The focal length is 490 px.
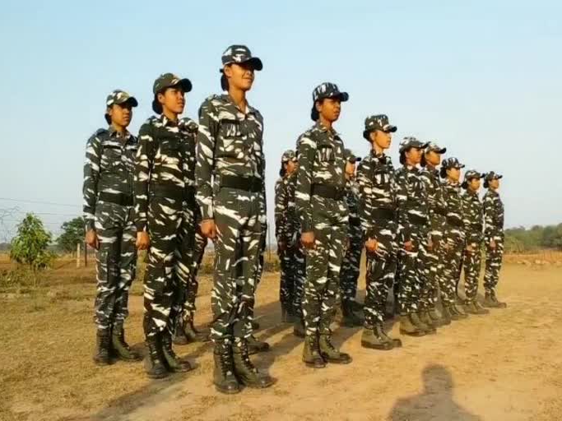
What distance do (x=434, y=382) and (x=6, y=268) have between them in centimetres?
2002

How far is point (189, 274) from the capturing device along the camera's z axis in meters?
4.52

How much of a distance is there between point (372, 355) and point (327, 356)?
1.82ft

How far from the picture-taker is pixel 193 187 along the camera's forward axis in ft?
14.7

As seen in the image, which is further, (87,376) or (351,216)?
(351,216)

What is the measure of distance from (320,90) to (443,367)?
2862mm

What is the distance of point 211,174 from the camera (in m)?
3.92

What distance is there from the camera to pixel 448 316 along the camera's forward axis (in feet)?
23.4

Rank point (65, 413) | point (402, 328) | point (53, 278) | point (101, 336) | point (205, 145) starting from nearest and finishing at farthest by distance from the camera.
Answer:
1. point (65, 413)
2. point (205, 145)
3. point (101, 336)
4. point (402, 328)
5. point (53, 278)

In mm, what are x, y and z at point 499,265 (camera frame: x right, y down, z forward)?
(3949, 990, 8810)

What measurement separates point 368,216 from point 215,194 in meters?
2.14

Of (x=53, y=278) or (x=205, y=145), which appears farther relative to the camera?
(x=53, y=278)

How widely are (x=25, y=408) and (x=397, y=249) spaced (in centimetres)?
387

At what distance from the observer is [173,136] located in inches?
172

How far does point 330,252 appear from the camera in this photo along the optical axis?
469 centimetres

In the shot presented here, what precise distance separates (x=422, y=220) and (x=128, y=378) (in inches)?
158

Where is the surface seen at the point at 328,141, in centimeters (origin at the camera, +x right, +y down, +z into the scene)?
(46, -67, 475)

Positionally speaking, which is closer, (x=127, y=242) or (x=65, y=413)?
(x=65, y=413)

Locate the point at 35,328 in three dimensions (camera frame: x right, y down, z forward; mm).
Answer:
(-3227, 1554, 6483)

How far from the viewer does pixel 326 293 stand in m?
4.74

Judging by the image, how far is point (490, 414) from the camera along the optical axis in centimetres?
311

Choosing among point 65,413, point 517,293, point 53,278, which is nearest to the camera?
point 65,413

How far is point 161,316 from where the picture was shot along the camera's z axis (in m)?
4.22
